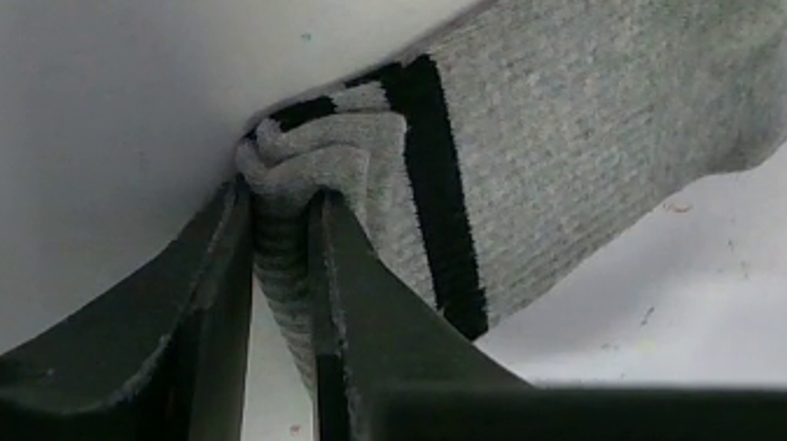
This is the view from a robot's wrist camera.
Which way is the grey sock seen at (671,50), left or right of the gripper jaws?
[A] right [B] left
A
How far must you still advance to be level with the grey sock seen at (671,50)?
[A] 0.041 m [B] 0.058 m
A
